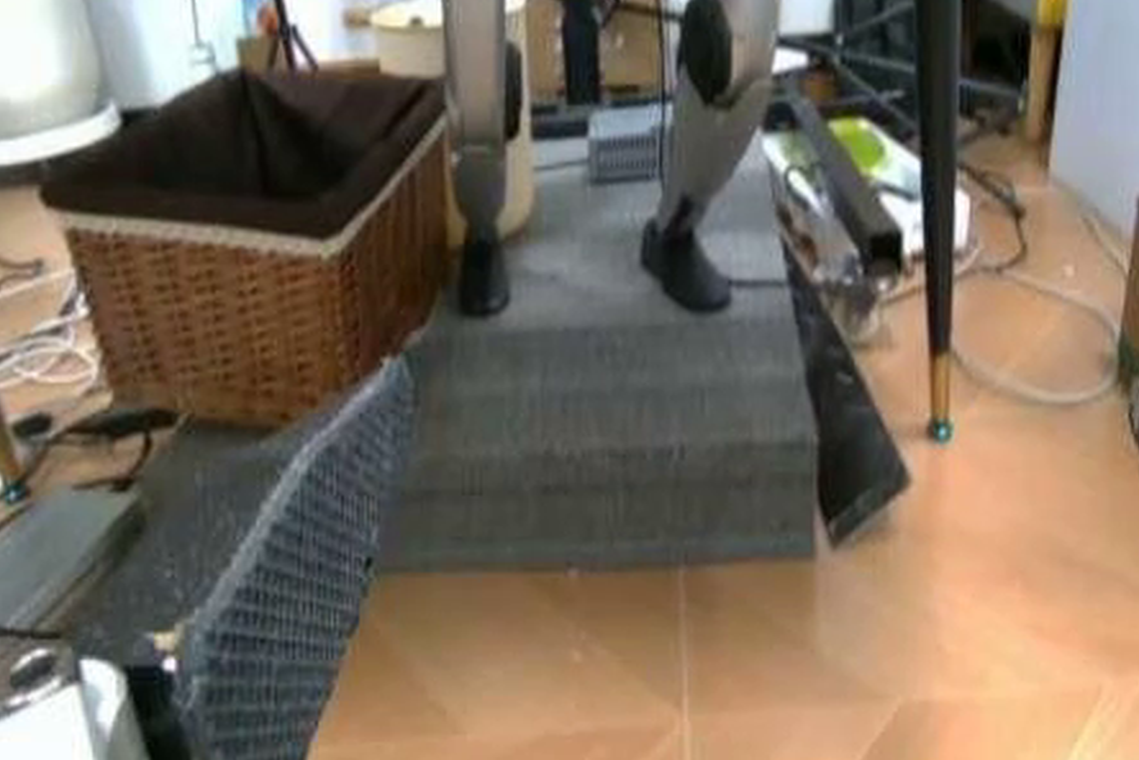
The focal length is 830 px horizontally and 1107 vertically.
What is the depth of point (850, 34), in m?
1.85
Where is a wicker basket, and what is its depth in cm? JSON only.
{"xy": [221, 322], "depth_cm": 88.6}
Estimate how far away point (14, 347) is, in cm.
139.3
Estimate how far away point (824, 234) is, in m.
1.38
